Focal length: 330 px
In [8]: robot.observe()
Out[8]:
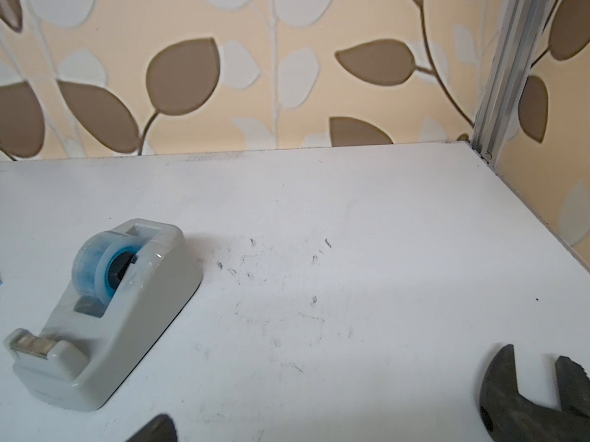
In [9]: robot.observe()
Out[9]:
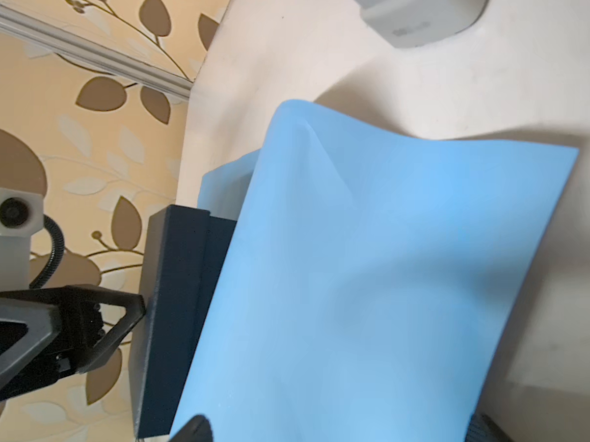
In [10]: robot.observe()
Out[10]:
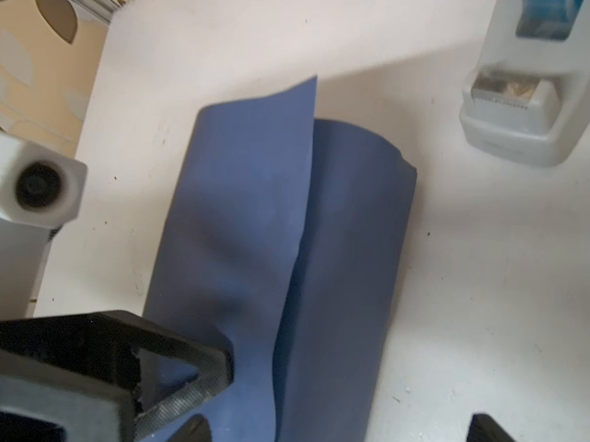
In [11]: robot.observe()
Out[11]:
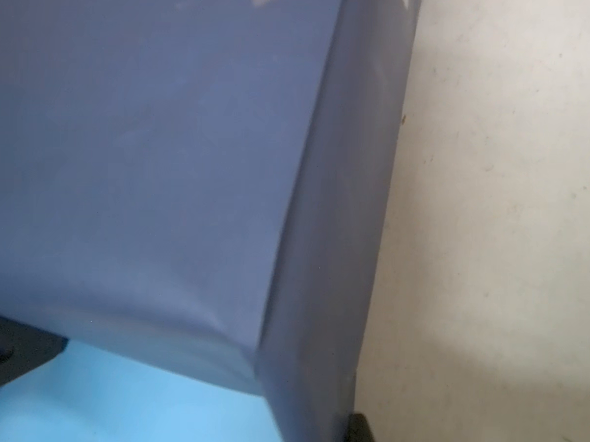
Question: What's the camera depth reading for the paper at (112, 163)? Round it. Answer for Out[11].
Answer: 0.06 meters.

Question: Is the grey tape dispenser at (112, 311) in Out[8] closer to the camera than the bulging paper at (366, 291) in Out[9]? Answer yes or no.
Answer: No.

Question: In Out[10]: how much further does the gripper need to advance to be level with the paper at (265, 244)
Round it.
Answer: 0.08 meters.

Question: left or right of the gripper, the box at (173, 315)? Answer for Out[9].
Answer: Left.

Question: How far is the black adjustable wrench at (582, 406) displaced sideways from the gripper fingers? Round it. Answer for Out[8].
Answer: Right: 0.14 meters.

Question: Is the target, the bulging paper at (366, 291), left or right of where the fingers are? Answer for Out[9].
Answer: Right.

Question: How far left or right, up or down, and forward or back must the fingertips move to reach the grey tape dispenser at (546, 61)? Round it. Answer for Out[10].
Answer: Right: 0.09 meters, up: 0.09 meters, forward: 0.10 meters.

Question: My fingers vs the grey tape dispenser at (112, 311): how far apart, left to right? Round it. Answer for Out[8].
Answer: Left: 0.14 meters.

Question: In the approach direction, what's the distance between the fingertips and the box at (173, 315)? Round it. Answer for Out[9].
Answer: 0.10 meters.

